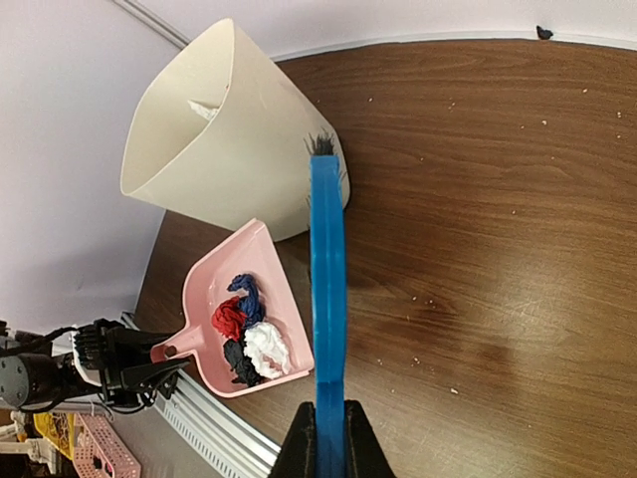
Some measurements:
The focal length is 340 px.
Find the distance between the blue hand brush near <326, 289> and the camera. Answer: Estimated at 7.9 cm.
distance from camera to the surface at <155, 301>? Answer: Roughly 70.6 cm.
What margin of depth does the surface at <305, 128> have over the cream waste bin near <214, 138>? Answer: The surface at <305, 128> sits 9.1 cm further back.
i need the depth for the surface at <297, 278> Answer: Estimated at 50.8 cm.
